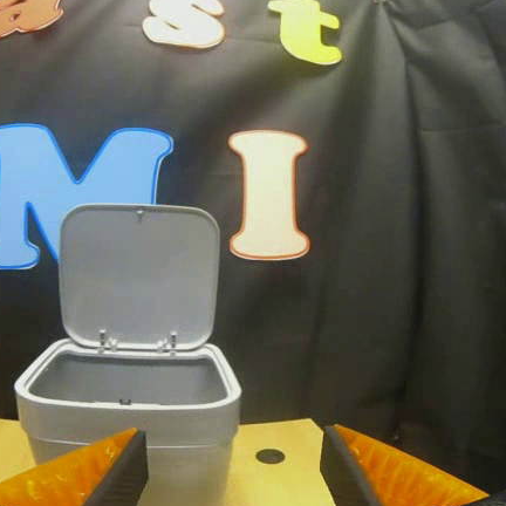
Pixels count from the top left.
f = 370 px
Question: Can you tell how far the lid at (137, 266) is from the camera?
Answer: 44.8 cm

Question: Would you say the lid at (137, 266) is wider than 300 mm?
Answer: No

